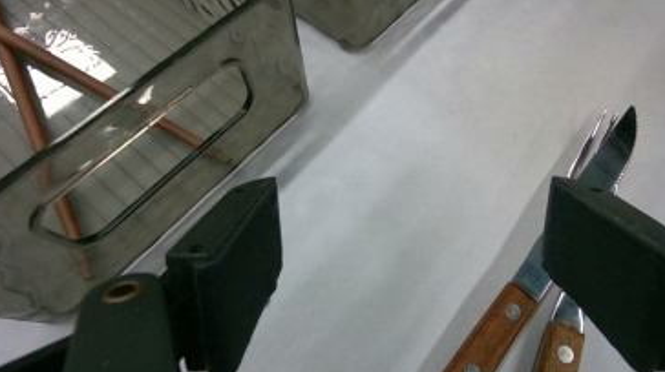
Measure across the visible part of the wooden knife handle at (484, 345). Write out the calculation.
Actual size ≈ 1.4 cm
Edge pixels: (470, 335), (502, 357)
Apparent size = √((502 − 470)² + (357 − 335)²) = 39 px
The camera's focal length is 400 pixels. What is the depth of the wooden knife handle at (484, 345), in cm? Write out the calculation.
Depth = focal length × actual size ÷ apparent size = 400 × 1.4 ÷ 39 = 14.4 cm
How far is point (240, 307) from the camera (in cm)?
7.5
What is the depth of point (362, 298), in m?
0.167
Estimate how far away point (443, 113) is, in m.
0.209
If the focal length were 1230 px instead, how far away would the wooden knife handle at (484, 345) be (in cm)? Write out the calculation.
Depth = focal length × actual size ÷ apparent size = 1230 × 1.4 ÷ 39 = 44.2 cm
